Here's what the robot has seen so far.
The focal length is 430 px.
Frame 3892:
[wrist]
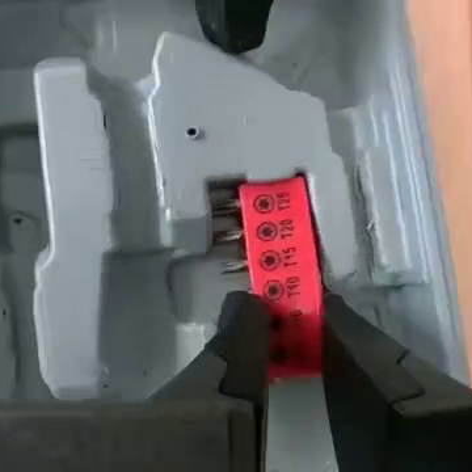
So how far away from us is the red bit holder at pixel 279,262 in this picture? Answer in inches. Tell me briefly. 4.0 inches.
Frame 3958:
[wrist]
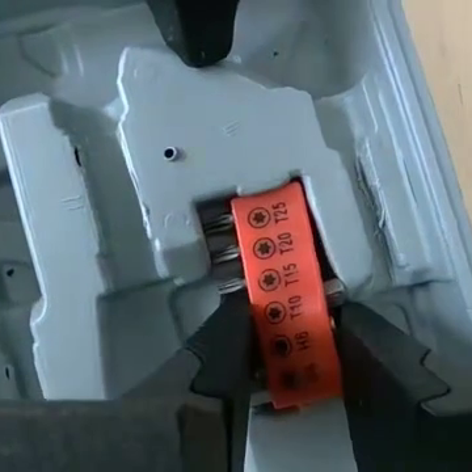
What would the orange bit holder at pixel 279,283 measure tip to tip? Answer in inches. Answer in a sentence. It comes to about 1.7 inches.
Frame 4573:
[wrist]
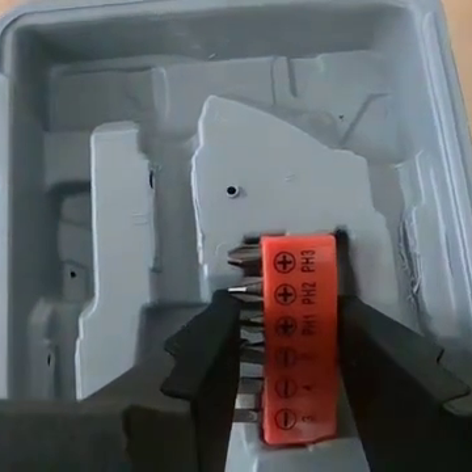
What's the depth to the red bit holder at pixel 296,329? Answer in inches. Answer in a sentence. That's 3.6 inches.
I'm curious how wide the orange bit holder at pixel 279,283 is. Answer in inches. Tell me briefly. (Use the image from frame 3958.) Around 0.6 inches, I'd say.
